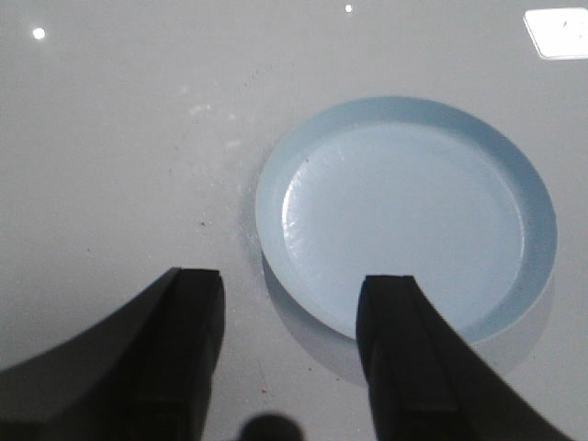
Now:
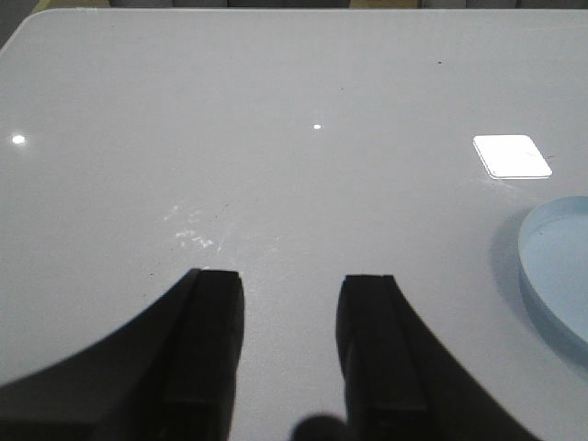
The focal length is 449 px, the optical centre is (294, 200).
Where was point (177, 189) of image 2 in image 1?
[197, 50]
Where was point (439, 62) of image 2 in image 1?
out of view
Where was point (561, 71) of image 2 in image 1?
out of view
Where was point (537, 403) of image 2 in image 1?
out of view
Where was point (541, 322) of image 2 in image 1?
out of view
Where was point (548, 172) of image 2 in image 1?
out of view
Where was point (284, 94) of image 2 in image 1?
out of view
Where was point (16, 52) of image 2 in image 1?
out of view
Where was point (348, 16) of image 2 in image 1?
out of view
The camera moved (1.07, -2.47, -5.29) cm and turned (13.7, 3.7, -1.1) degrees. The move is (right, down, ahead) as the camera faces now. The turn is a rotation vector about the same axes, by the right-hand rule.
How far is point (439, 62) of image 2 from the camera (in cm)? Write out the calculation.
Match in image 1: out of view, so can't triangulate
Depth ≈ 65.0 cm
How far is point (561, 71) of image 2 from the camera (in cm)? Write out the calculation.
Match in image 1: out of view, so can't triangulate
Depth ≈ 64.4 cm
